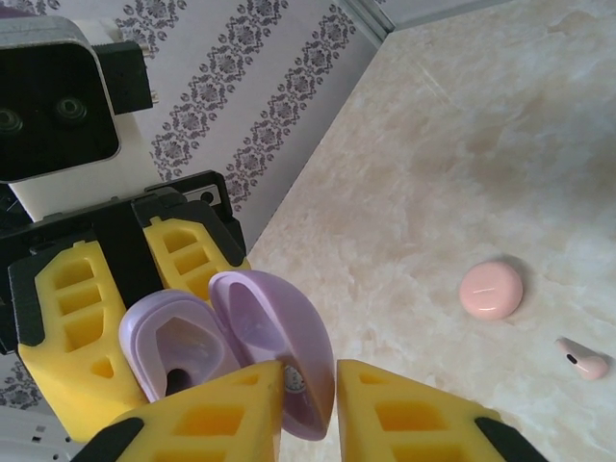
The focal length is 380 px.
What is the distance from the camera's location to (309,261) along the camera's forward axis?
0.548m

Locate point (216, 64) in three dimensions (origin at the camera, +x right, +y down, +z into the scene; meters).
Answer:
(-0.161, -0.300, 0.659)

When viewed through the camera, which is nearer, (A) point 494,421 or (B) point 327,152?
(A) point 494,421

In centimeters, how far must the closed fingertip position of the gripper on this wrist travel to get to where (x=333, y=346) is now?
35.1

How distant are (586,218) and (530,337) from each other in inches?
4.00

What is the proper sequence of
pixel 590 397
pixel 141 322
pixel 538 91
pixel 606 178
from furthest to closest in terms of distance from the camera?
pixel 538 91 → pixel 606 178 → pixel 590 397 → pixel 141 322

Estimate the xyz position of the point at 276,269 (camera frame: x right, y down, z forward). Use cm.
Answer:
(-5.0, 5.6, 60.8)

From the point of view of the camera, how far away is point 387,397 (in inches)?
2.80

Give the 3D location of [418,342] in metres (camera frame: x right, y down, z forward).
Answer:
(0.102, 0.099, 0.349)

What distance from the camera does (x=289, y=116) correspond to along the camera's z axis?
742mm

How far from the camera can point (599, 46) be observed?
349mm

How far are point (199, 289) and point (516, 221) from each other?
30.6 centimetres

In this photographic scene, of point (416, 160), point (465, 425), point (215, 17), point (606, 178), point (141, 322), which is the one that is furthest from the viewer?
point (215, 17)

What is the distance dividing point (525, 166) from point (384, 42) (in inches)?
18.08

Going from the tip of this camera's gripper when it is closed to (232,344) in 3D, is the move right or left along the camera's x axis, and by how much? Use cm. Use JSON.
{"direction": "left", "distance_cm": 2.0}

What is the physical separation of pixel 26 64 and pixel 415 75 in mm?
554

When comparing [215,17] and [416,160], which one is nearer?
[416,160]

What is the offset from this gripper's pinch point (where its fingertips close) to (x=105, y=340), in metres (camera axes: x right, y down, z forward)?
(-0.054, -0.008, 0.005)

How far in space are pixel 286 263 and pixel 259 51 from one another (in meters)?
0.391

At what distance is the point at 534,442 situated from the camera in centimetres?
24.7

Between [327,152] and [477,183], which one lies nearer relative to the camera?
[477,183]

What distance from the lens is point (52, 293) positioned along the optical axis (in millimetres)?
108

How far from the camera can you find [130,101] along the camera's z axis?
13.9 centimetres

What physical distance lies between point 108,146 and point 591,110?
37.8 cm

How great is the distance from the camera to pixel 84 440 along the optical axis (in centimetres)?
10.3

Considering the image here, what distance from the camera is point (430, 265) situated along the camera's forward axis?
1.245 ft

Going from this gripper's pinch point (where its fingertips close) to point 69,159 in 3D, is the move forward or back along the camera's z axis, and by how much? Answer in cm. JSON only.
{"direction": "forward", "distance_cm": 3.6}
